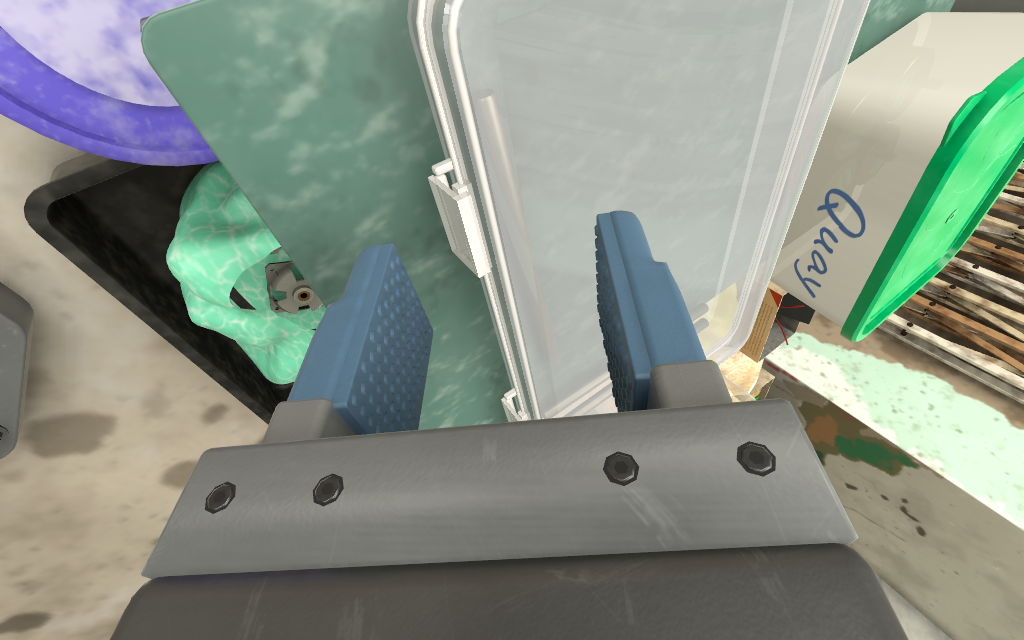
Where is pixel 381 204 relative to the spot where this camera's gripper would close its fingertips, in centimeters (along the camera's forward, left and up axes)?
(2.2, 4.3, 2.8)

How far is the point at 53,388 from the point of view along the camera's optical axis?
0.49 meters

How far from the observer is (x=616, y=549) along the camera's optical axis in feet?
0.18

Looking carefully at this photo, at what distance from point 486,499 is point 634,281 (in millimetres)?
55

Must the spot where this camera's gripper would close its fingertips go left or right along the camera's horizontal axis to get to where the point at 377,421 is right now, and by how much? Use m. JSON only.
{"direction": "left", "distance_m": 0.028}

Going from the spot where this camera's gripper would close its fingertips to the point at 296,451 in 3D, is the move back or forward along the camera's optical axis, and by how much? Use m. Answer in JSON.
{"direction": "back", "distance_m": 0.059}

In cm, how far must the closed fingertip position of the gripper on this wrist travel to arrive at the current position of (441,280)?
6.2

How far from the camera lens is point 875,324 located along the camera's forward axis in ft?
1.10

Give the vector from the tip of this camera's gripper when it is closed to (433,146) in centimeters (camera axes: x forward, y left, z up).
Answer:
(2.0, 2.5, 4.8)

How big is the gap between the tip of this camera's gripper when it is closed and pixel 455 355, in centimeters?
9.5

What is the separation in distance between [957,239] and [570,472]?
45.0cm

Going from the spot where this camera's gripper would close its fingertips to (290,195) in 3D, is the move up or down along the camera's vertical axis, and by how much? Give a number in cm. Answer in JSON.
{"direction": "up", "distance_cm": 2.6}

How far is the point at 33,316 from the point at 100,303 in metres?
0.05

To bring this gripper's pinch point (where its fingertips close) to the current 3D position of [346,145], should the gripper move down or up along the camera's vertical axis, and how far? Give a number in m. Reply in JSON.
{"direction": "up", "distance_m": 0.042}

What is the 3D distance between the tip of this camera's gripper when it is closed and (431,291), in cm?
6.4

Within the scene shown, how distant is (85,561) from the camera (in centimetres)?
63.5

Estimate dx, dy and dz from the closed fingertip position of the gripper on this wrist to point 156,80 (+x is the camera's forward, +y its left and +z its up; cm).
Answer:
(12.0, 20.1, 12.5)

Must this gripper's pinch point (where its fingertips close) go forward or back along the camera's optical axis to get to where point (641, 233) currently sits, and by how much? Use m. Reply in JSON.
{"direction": "back", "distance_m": 0.025}

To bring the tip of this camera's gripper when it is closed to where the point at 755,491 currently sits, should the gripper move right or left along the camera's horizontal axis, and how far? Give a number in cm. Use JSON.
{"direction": "right", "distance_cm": 3.3}

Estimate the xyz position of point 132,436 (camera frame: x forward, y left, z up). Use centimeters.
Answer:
(56.9, 49.2, -15.1)
